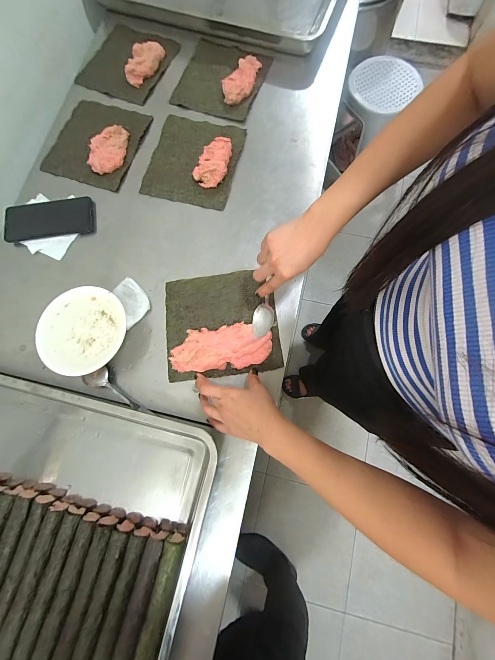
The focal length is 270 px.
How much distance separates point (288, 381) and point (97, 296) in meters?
0.884

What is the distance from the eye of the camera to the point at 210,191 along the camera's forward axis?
1.764 feet

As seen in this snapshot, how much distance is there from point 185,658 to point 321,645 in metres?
0.955

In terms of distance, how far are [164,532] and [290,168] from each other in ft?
2.217

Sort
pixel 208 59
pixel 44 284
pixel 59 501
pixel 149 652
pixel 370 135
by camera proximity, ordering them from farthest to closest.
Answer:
1. pixel 370 135
2. pixel 208 59
3. pixel 44 284
4. pixel 59 501
5. pixel 149 652

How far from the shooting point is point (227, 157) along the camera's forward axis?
0.528m

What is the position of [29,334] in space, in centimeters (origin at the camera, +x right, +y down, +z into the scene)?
(-38.8, 0.6, 50.9)

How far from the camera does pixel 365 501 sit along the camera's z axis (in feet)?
0.914

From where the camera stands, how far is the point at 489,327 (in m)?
0.132

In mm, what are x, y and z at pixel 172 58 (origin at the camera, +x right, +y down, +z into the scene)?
(-170, -623, 606)

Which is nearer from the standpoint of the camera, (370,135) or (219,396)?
(219,396)

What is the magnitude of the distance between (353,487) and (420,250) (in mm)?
247

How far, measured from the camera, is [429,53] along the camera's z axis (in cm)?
144.0

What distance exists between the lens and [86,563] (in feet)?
1.337

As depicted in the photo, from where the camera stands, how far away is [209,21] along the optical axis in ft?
1.905

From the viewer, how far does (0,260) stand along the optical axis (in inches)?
20.99

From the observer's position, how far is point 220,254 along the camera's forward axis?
1.687 feet

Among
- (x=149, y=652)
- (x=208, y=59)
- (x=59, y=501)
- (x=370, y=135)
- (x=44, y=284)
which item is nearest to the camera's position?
(x=149, y=652)

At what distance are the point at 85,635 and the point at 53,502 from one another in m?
0.171

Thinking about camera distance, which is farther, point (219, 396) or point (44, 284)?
point (44, 284)

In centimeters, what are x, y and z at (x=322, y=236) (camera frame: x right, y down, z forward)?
(9.7, -12.2, 34.3)

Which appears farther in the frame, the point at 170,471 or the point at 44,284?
the point at 44,284

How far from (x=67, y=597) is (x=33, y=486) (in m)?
0.162
